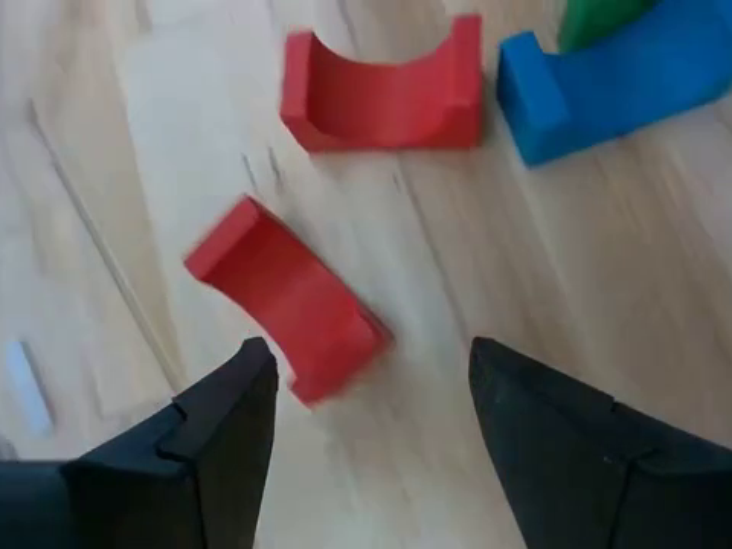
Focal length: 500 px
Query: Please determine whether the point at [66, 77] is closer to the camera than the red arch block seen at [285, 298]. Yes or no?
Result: no
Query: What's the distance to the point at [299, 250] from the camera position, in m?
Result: around 0.161 m
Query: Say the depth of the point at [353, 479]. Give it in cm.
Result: around 15.9 cm
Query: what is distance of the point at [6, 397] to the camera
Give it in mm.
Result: around 189 mm
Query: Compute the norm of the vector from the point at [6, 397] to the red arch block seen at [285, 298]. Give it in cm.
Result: around 13.1 cm
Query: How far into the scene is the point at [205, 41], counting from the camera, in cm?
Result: around 19.7 cm
